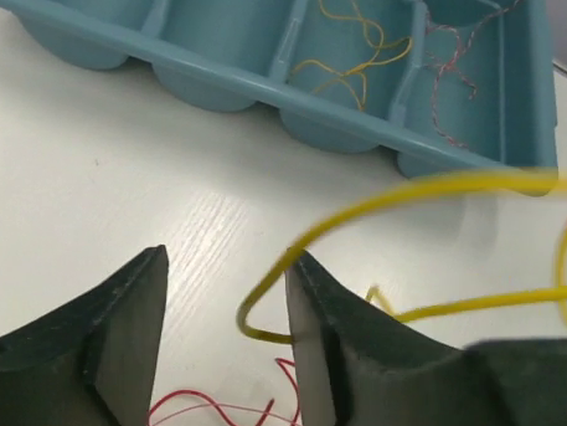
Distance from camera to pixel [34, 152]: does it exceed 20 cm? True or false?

True.

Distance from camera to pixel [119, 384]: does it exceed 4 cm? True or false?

True.

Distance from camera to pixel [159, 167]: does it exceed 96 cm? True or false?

False.

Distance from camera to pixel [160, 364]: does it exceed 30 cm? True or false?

True.

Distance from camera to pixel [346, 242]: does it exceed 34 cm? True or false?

True.

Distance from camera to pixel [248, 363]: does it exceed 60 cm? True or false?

False.

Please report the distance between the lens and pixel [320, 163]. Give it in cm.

48.3 cm.

